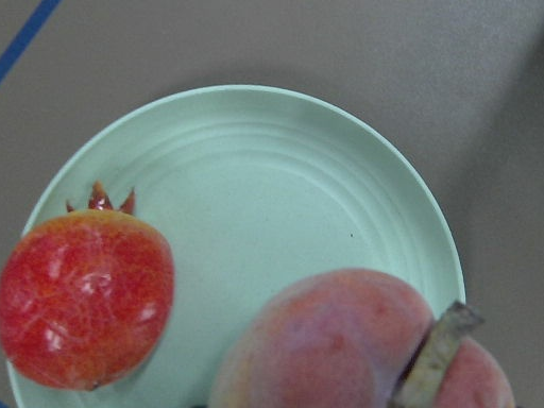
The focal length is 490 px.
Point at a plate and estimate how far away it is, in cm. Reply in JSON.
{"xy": [271, 185], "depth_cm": 27.1}
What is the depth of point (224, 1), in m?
0.292
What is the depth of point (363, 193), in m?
0.265
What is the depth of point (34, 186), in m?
0.285
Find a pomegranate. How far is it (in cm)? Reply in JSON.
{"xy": [85, 296], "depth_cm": 20.8}
